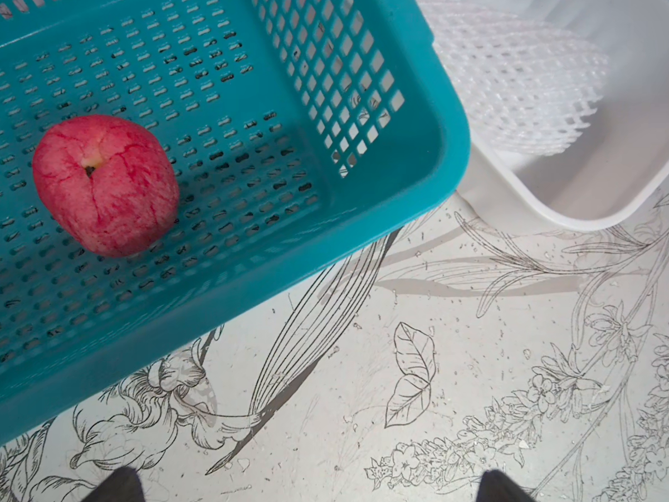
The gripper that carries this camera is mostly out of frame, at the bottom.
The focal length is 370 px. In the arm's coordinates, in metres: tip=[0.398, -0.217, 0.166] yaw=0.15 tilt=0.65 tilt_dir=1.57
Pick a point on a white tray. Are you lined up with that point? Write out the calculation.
White tray: pixel (662, 143)
Where the gripper would land if lowered straight down: (287, 403)
Error right in the picture ~ 0.233 m
Error up in the picture ~ 0.150 m
Picture right, in the arm's axes = (cos(yaw), sin(yaw)) = (cos(0.15), sin(0.15)) = (0.989, 0.149)
Picture up, in the arm's axes = (-sin(yaw), cos(yaw)) = (-0.149, 0.989)
Move = error right * picture right + error up * picture up = 0.233 * (0.989, 0.149) + 0.150 * (-0.149, 0.989) = (0.208, 0.183) m
Target = tip + move = (0.398, -0.217) + (0.208, 0.183) = (0.606, -0.034) m
Distance to move = sqrt(0.208**2 + 0.183**2) = 0.277 m
Lined up (within 0.02 m)? 0.277 >= 0.02, so no
